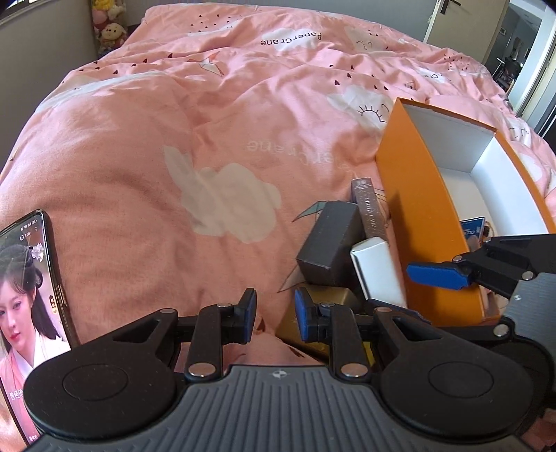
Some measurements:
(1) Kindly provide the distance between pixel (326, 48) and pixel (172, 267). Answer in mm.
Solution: 650 mm
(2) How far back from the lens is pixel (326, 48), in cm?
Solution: 53.8 cm
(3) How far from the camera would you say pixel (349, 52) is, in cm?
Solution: 58.8 cm
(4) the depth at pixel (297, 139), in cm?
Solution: 32.6 cm
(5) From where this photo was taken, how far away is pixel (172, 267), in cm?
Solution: 15.3 cm
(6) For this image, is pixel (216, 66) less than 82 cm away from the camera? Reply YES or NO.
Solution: YES
